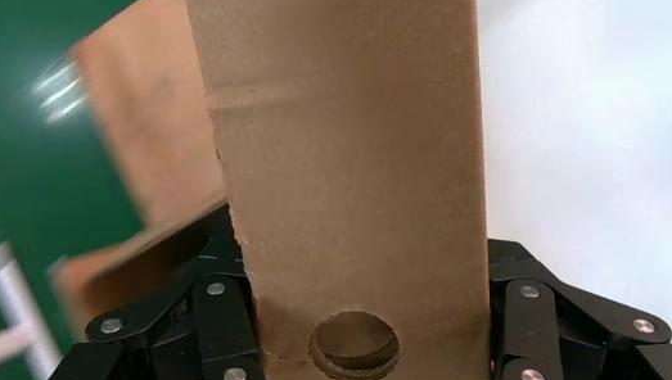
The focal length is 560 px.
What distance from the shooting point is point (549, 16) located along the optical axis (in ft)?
1.76

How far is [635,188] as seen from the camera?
54.3 cm

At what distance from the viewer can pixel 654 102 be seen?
1.739 ft

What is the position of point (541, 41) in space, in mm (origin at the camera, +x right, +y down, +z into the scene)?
(195, -141, 543)

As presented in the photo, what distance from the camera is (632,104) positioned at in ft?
1.75

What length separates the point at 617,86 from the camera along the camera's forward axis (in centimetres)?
53.4

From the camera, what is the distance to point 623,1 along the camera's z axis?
52.9 centimetres

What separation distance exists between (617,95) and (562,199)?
0.357 ft

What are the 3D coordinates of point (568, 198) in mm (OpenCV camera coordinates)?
(227, 9, 554)

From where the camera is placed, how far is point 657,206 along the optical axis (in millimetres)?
542

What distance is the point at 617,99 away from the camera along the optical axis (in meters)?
0.54

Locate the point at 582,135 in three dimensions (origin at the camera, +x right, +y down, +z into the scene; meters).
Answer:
(0.235, -0.052, 0.543)

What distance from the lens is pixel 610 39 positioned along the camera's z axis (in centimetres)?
53.4
